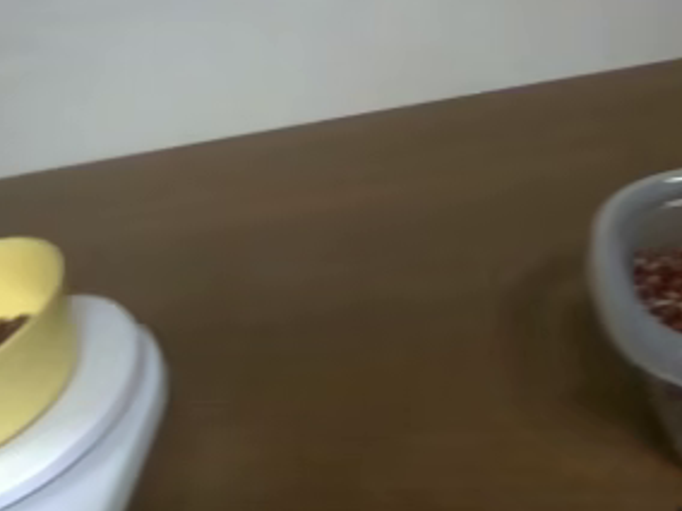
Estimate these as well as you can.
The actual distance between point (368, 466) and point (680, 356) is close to 13.8cm.
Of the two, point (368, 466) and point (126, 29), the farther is point (126, 29).
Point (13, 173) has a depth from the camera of 70.0cm.
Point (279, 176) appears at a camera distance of 56.9cm.
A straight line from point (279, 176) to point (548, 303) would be 25.1cm long.
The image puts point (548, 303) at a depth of 38.1cm.
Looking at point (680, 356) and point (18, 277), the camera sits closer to point (680, 356).
